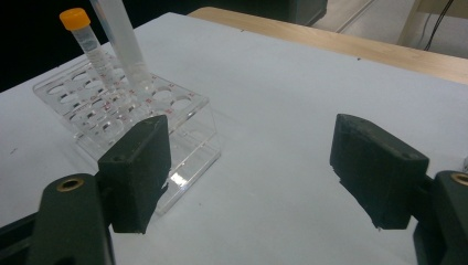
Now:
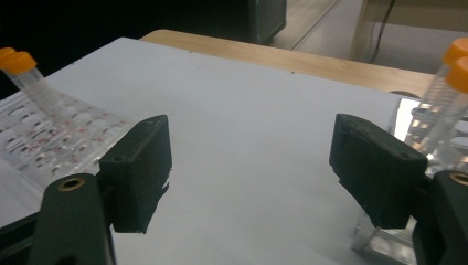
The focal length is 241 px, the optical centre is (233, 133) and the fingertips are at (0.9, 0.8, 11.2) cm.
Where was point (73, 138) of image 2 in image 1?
[138, 108]
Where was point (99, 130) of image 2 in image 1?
[167, 102]
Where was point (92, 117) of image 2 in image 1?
[156, 88]
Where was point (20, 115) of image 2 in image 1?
[83, 80]
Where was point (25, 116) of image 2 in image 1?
[88, 82]
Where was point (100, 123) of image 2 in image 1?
[166, 94]
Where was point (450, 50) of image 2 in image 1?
out of view
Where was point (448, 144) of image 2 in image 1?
out of view
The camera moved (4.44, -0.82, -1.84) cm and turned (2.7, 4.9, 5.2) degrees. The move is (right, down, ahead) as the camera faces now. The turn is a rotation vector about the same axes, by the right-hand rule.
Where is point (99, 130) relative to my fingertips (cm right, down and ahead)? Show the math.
Same point in image 1: (167, 102)
Lens distortion: small
With the camera's turn undone = (167, 102) rotated by (-2.7, -4.9, -5.2) degrees = (143, 120)
Parallax in x = 143 − 99 = 44 px
Pixels from centre = 143 − 233 = -90 px
Depth = (focal length × move right − pixels from centre × move ahead) ÷ parallax = (241 × 4.44 − (-90) × (-1.84)) ÷ 44 = (1070.04 − 165.6) ÷ 44 = 904.44 ÷ 44 = 20.6 cm
Right of the camera = (x − centre x) × depth ÷ focal length = (99 − 233) × 20.6 ÷ 241 = -11.5 cm
Down from the camera = (y − centre y) × depth ÷ focal length = (130 − 133) × 20.6 ÷ 241 = -0.3 cm
From the fingertips = (right, down, depth) − fingertips = (-11.5, -0.3, 20.6) − (0.9, 0.8, 11.2) = (-12.4, -1.1, 9.4) cm
Between the fingers? no
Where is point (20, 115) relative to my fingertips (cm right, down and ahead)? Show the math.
Same point in image 1: (83, 80)
Lens distortion: small
With the camera's turn undone = (83, 80) rotated by (-2.7, -4.9, -5.2) degrees = (50, 104)
Parallax in x = 50 − 20 = 30 px
Pixels from centre = 50 − 233 = -183 px
Depth = (focal length × move right − pixels from centre × move ahead) ÷ parallax = (241 × 4.44 − (-183) × (-1.84)) ÷ 30 = (1070.04 − 336.72) ÷ 30 = 733.32 ÷ 30 = 24.4 cm
Right of the camera ≈ -21.9 cm
Down from the camera ≈ -1.8 cm
From the fingertips = (right, down, depth) − fingertips = (-21.9, -1.8, 24.4) − (0.9, 0.8, 11.2) = (-22.8, -2.6, 13.2) cm
Between the fingers? no
